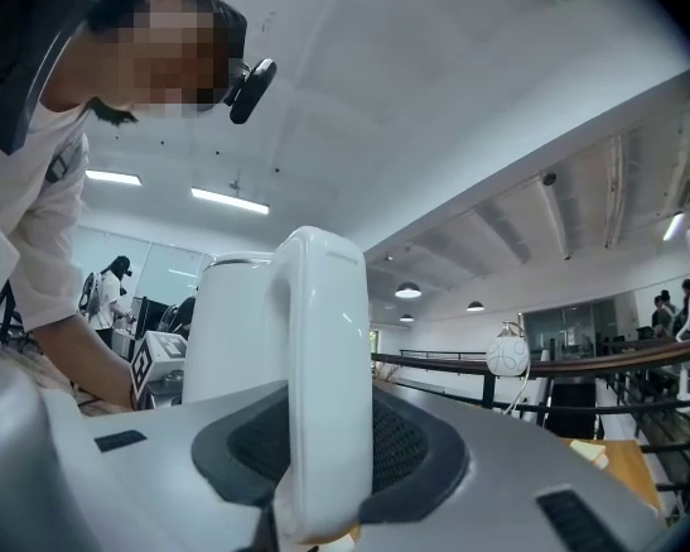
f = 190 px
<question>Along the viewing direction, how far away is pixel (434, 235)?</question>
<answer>around 409 cm</answer>
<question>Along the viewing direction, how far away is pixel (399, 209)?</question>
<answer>around 199 cm</answer>
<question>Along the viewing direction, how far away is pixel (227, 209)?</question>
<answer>around 357 cm</answer>
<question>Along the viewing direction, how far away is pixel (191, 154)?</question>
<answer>around 248 cm</answer>
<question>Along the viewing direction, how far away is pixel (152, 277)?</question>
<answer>around 260 cm</answer>
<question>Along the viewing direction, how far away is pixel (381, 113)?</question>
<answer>around 215 cm</answer>
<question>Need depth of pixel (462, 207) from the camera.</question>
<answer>around 145 cm</answer>
